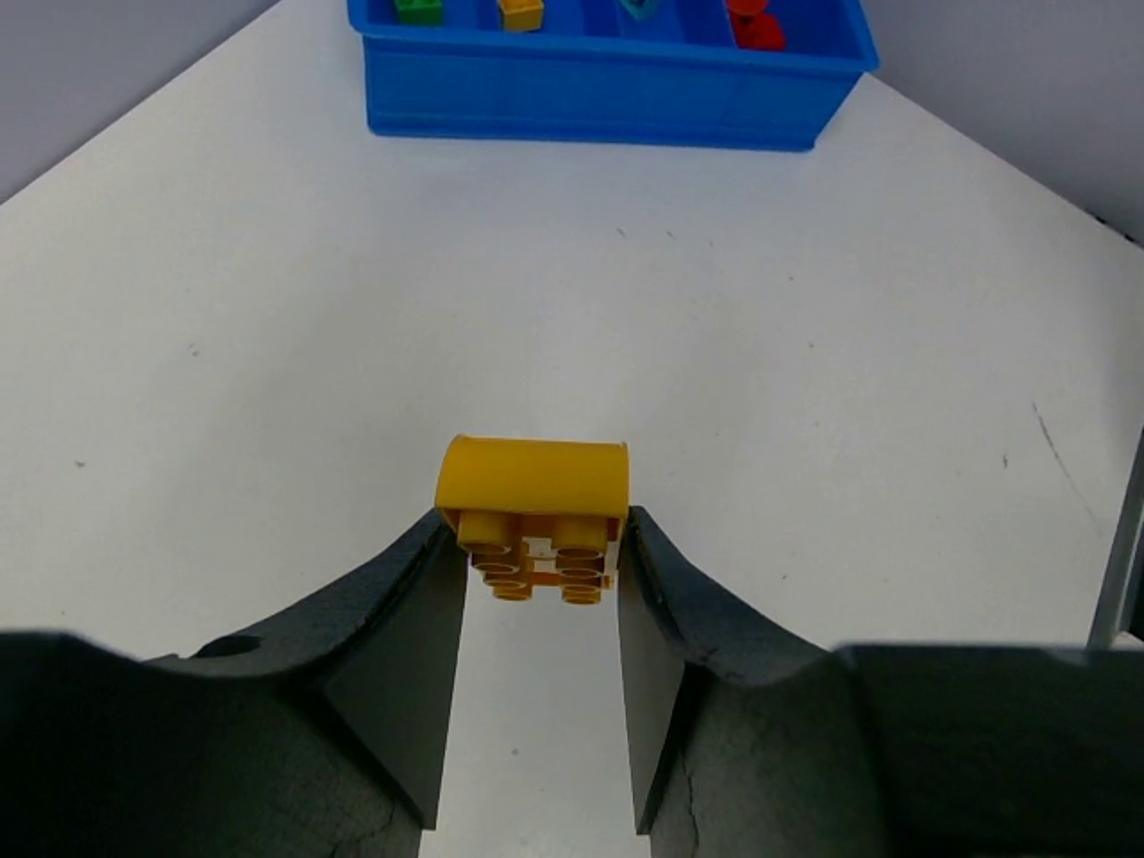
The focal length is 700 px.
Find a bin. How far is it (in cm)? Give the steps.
Location: (588, 99)
Edges: (365, 75), (862, 75)
Size in pixels = 862 - 365 = 497 px
True size ≈ 32.9 cm
Depth = focal length · true size / size in pixels = 700 · 32.9 / 497 = 46.3 cm
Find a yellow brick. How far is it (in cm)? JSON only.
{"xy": [533, 508], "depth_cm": 11.4}
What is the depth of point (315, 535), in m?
0.371
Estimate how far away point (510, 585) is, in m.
0.153
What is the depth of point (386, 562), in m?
0.107
